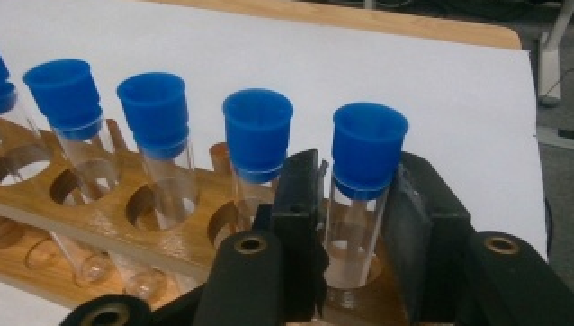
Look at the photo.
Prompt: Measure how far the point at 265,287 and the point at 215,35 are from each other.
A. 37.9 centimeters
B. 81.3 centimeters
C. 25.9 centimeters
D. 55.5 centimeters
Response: A.

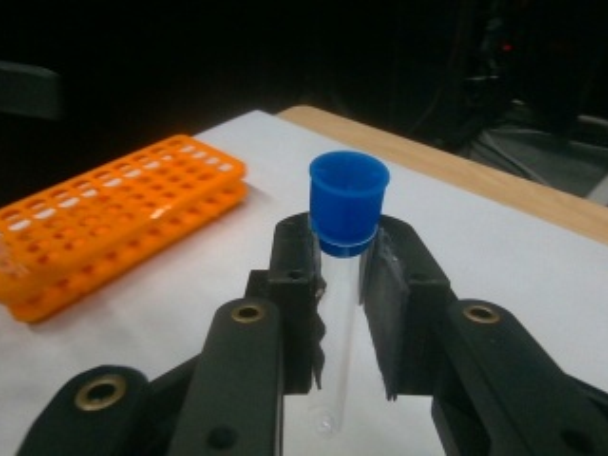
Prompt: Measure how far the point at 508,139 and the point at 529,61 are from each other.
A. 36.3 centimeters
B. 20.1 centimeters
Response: A.

